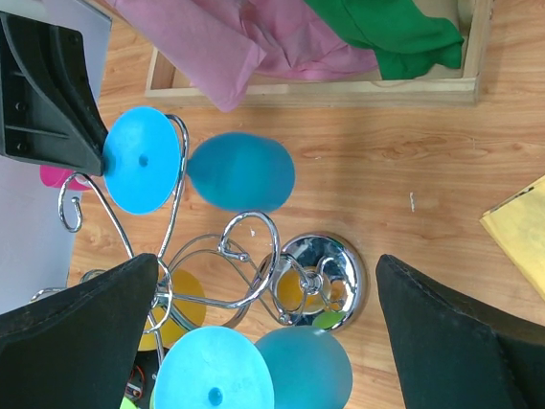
Give me the range from the camera to the yellow board seen at 540,227. Use millimeters.
409mm

what's the side-to-side gap from the fingers to the yellow board seen at 540,227
Use millimeters.
Right 293mm

